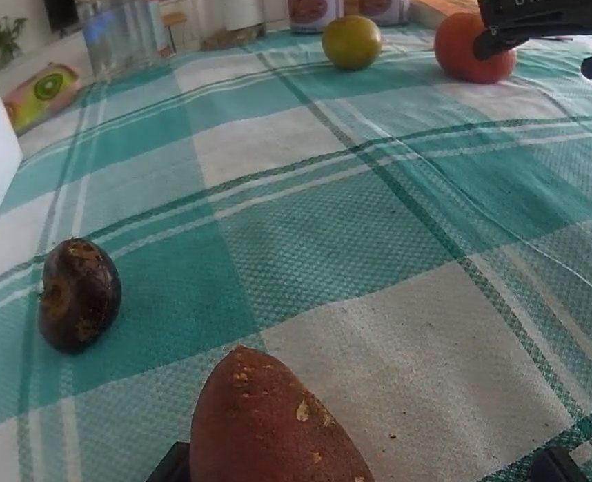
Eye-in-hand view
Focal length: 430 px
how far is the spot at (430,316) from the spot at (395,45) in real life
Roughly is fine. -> 35 centimeters
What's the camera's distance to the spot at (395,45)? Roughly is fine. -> 40 centimeters
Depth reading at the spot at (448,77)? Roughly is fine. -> 32 centimeters
